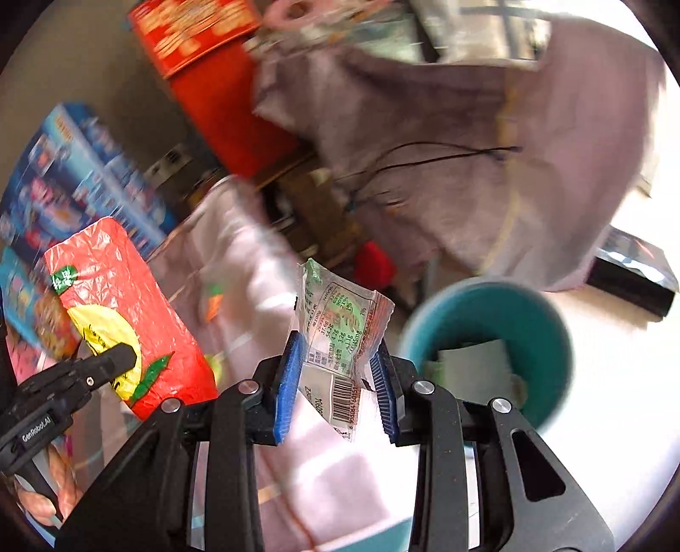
range delta the spot at pixel x=144, y=195 minus the spot at pixel x=536, y=397 (metres): 0.268
range delta the spot at pixel x=389, y=124 minus the spot at pixel x=378, y=76 (metres): 0.101
the spot at pixel x=484, y=111 depth estimate (metres): 0.387
the spot at pixel x=469, y=219 range from camera (metres): 0.345
